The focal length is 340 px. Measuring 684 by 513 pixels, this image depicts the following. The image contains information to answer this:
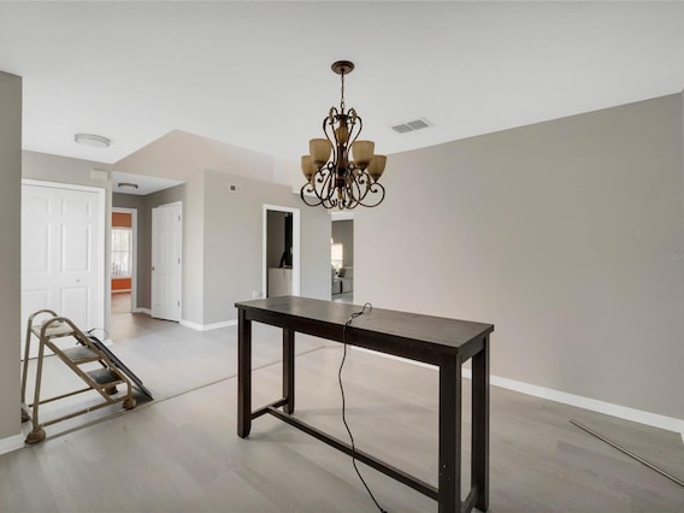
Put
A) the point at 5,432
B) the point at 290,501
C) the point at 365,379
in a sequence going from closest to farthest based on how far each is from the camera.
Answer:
the point at 290,501 < the point at 5,432 < the point at 365,379

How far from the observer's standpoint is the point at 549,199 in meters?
2.99

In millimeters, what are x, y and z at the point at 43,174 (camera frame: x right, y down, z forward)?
(-3397, -939, 3740)

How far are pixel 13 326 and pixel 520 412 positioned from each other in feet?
11.8

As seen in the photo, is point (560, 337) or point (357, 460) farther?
point (560, 337)

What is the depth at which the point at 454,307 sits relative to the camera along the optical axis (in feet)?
11.5

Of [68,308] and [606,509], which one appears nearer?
[606,509]

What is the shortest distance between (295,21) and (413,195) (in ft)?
7.84

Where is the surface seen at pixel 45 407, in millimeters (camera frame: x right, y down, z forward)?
(-2338, 1188, 2584)

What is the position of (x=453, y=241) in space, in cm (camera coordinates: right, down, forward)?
(112, -15, 351)

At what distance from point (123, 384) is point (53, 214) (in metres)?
2.29

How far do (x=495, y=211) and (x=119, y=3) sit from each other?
3.10 m

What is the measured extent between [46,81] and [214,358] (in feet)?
9.48

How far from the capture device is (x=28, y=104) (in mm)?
2490

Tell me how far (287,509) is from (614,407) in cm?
256

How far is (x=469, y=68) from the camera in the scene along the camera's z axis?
7.00 feet

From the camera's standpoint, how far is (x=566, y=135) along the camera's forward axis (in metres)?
2.90

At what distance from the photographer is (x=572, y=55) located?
202 cm

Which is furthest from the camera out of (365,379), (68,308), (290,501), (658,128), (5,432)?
(68,308)

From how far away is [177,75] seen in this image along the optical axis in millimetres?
2143

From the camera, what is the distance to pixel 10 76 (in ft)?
6.71

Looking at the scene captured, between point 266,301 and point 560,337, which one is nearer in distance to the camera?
point 266,301

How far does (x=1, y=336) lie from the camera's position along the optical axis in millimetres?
2017
